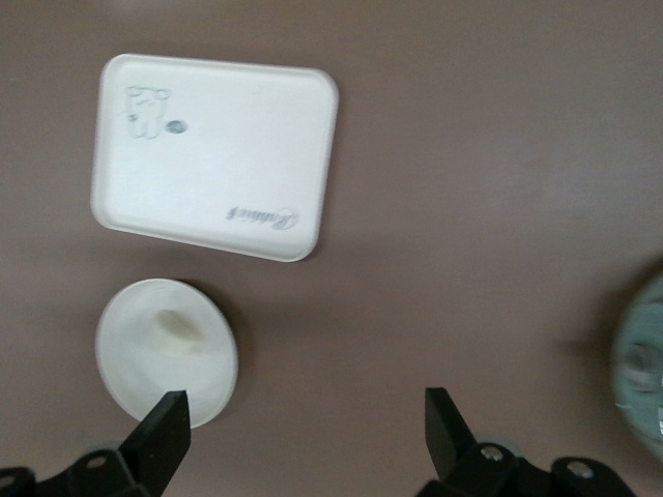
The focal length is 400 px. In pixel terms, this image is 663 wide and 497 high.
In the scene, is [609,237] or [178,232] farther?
[178,232]

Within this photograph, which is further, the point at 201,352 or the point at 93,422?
the point at 93,422

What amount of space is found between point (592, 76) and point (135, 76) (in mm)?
522

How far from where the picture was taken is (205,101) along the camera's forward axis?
48.5 centimetres

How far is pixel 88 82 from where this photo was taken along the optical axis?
52.2 cm

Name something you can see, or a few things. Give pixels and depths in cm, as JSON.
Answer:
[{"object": "plate", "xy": [208, 378], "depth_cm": 50.9}]

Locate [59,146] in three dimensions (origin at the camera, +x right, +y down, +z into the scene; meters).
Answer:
(-0.374, -0.141, 0.541)

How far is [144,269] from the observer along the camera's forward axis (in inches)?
20.85

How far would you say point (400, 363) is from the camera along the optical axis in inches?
18.41

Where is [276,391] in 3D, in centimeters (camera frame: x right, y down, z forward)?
(-7.4, 18.0, 50.7)

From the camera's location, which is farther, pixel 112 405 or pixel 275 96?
pixel 112 405

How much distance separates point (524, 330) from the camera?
1.421 ft

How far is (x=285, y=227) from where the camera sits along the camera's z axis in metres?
0.476

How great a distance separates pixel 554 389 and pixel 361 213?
0.940 feet

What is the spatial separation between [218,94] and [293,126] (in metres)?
0.105

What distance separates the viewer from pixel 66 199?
546 mm

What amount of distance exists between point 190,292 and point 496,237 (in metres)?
0.364

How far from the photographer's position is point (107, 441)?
22.53 inches
